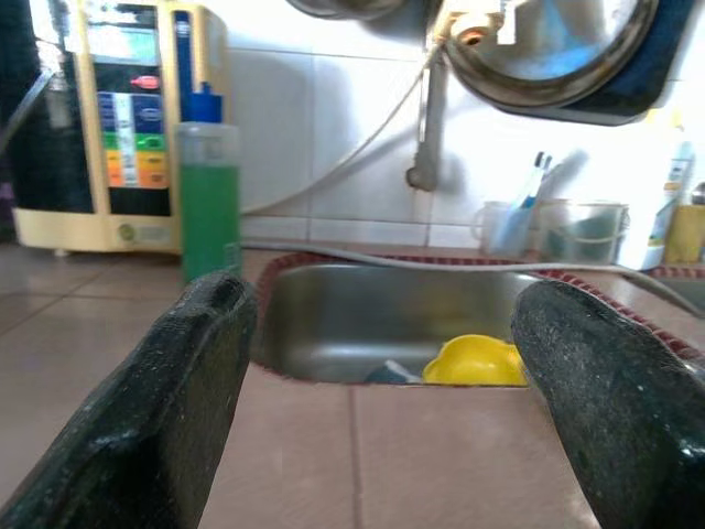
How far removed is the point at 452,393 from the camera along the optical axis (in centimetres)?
31.6

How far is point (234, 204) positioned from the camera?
44.6cm

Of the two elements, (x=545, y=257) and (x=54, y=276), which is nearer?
(x=54, y=276)

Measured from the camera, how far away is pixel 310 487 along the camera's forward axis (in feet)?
0.742

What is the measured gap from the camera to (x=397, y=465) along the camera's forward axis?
0.245 m

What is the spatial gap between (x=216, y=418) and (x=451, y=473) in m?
0.202

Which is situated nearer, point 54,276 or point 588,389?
point 588,389

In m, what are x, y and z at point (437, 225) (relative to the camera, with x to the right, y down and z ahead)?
(0.135, -0.060, 0.723)

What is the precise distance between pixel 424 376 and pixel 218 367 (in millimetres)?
490

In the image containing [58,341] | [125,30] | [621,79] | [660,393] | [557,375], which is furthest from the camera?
[621,79]

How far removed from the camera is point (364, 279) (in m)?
0.642

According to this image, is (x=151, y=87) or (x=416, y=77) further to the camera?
(x=416, y=77)

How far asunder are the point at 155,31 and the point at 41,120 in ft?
0.529

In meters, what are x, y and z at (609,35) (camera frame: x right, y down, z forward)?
(0.328, -0.291, 0.566)

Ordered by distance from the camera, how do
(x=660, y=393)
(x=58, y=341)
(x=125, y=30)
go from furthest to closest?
(x=125, y=30)
(x=58, y=341)
(x=660, y=393)

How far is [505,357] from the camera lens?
575 millimetres

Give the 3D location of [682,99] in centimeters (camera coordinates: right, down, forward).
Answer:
(50.7, -25.1, 68.2)

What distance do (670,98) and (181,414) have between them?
2.784ft

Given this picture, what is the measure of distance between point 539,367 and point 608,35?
0.637 meters

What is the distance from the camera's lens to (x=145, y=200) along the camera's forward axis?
50.3 cm

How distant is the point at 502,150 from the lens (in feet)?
2.273

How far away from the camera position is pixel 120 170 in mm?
492

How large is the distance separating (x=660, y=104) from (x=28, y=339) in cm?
86.4
